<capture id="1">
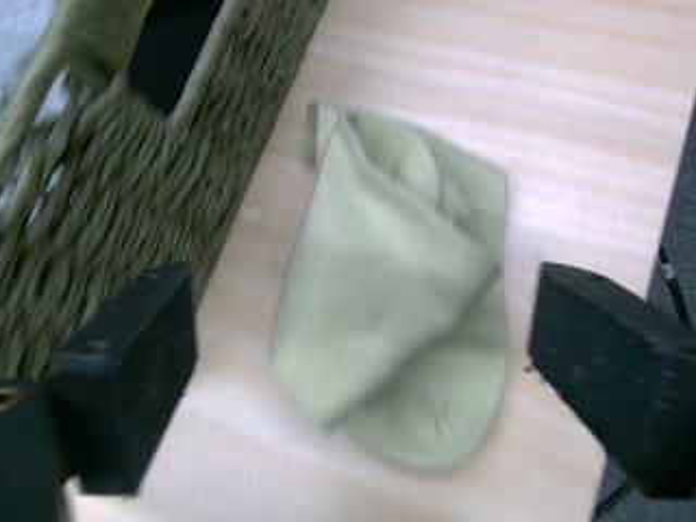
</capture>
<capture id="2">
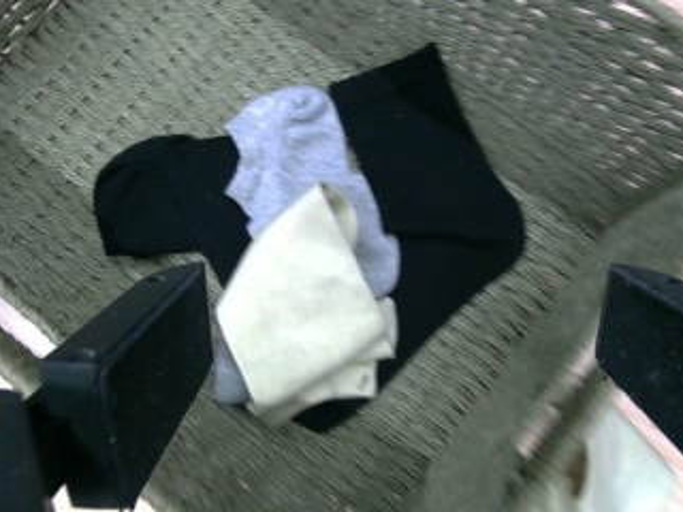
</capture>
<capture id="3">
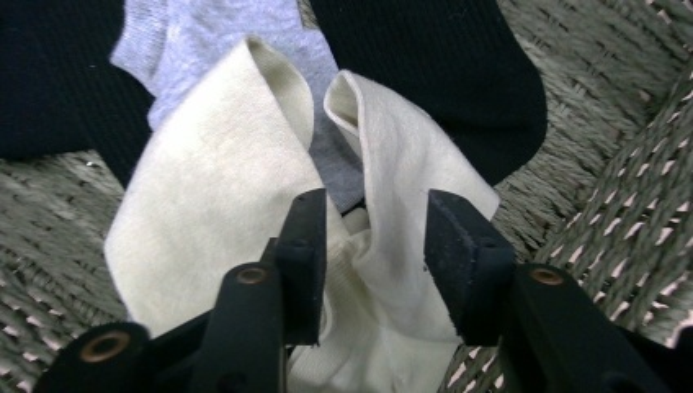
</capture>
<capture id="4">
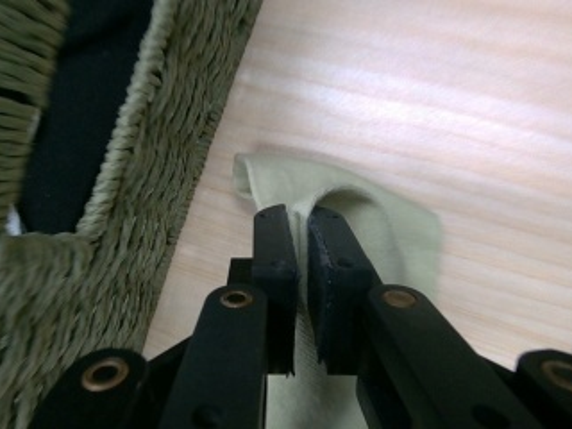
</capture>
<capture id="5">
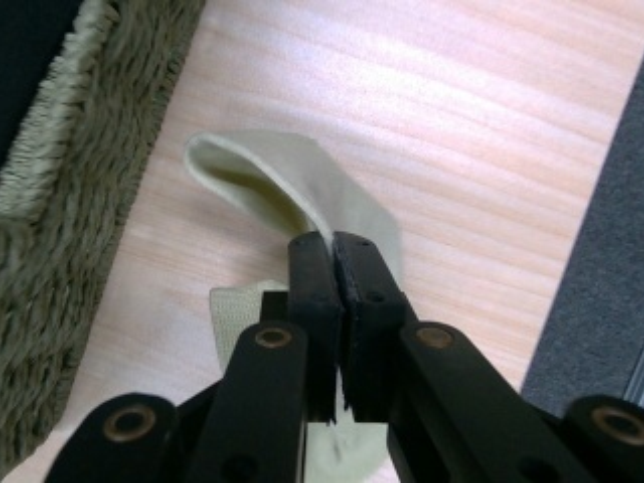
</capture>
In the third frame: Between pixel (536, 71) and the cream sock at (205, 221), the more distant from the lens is pixel (536, 71).
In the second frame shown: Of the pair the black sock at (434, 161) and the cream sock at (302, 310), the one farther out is the black sock.
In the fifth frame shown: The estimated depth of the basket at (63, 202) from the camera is 110 mm.
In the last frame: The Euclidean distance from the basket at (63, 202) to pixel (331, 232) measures 72 mm.
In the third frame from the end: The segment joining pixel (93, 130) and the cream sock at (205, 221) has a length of 69 mm.
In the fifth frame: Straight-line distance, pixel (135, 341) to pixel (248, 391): 126 mm.
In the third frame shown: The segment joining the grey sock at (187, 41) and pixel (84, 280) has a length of 116 mm.
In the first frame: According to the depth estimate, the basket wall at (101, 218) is 129 mm from the camera.
